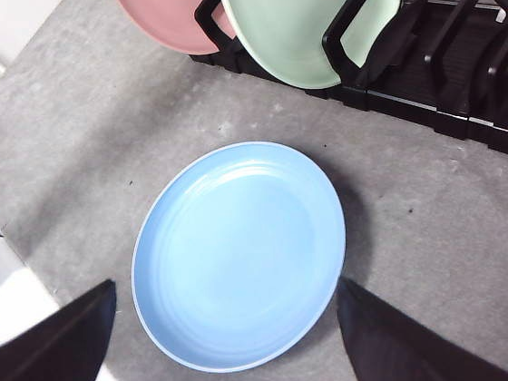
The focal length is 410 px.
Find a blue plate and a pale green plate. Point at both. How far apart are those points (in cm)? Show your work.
Blue plate: pixel (239, 256), depth ≈ 35.6 cm
Pale green plate: pixel (281, 15), depth ≈ 33.5 cm
Gap in the image plane ≈ 20.3 cm
Depth gap = 35.6 − 33.5 = 2.1 cm
Distance = √(gap in the image plane² + depth gap²) = √(20.3² + 2.1²) = 20.4 cm
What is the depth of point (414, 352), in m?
0.08
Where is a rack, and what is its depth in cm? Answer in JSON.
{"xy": [434, 72], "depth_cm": 28.1}
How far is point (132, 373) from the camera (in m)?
0.36
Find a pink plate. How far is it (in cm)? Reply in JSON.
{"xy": [161, 4], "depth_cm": 44.3}
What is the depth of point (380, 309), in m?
0.10
